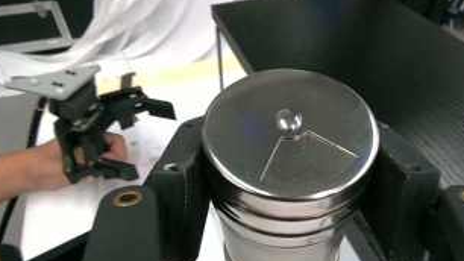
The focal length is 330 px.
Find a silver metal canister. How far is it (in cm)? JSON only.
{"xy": [291, 138], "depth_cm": 8.0}
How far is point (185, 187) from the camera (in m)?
0.073
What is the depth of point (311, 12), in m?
0.344
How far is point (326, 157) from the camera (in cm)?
7.6
